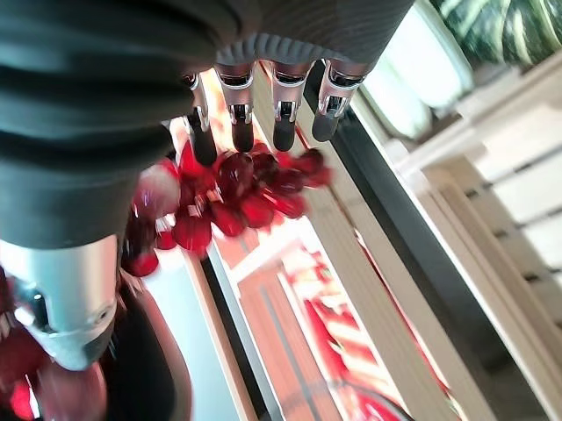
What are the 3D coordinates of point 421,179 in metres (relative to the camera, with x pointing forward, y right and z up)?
(0.387, 0.211, 0.062)

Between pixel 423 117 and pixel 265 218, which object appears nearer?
pixel 265 218

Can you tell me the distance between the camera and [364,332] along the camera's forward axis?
0.326 m

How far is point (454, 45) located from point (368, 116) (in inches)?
5.09

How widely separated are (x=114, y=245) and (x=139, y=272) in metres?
0.074

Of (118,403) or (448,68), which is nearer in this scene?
(118,403)

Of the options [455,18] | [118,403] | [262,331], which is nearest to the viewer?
[118,403]

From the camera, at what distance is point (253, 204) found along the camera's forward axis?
5.87 inches

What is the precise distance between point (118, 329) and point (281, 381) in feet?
1.867

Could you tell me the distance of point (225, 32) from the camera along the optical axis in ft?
0.198

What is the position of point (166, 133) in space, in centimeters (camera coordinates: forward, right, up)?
(6.3, -2.3, 2.0)

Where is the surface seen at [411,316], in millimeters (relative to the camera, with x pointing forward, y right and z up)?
(362, 185, -119)

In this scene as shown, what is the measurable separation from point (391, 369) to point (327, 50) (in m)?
0.338

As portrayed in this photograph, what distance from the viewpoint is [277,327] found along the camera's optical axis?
661 mm

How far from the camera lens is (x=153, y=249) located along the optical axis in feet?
0.451

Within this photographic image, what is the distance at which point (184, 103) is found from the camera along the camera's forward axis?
0.203ft

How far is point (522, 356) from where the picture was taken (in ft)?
1.121

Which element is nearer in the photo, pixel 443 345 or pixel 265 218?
pixel 265 218

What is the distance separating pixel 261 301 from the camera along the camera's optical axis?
2.205 feet

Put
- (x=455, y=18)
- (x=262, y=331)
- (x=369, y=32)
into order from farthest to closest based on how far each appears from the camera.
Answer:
(x=262, y=331) > (x=455, y=18) > (x=369, y=32)

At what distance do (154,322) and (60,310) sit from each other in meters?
0.076

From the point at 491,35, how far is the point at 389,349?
0.400m

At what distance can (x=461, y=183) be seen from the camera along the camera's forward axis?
461 millimetres
